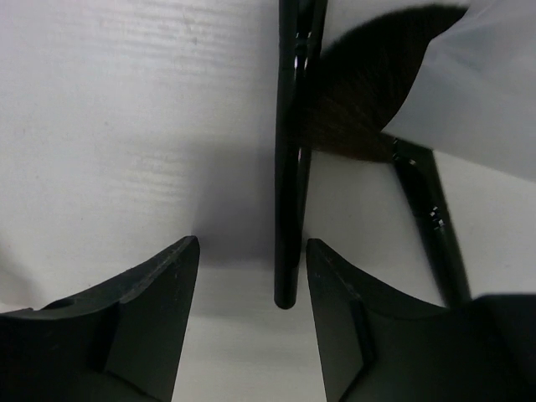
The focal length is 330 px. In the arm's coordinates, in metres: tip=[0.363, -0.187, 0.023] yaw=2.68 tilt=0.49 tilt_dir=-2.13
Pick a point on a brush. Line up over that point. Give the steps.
Brush: at (286, 193)
Going straight down, the gripper lands at: (252, 242)
Offset right in the image: about 0.013 m
Offset up in the image: about 0.027 m
Image right, in the arm's axes = (cos(yaw), sin(yaw)) = (cos(2.68), sin(2.68)) = (-0.895, 0.445)
Image up, in the arm's axes = (-sin(yaw), cos(yaw)) = (-0.445, -0.895)
Move = offset right * image right + offset up * image up = 0.013 * (-0.895, 0.445) + 0.027 * (-0.445, -0.895) = (-0.024, -0.018) m
New position = tip + move = (0.363, -0.187) + (-0.024, -0.018) = (0.339, -0.205) m
Distance to move = sqrt((-0.024)^2 + (-0.018)^2) = 0.030 m
Lined up before the move (within 0.02 m)? 0.030 >= 0.02, so no
